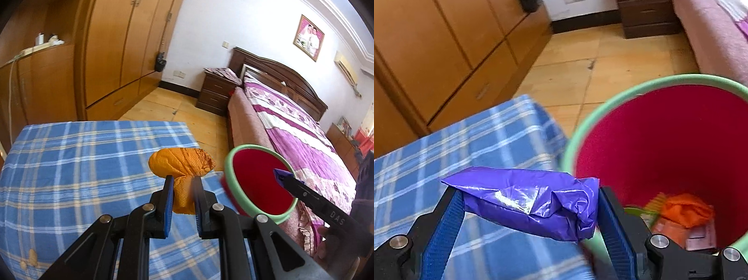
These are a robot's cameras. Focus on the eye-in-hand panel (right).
In this image, the depth of the purple wrapper at column 533, row 206 is roughly 0.105 m.
Width-wise, the purple wrapper at column 533, row 206 comes in at 0.029 m.
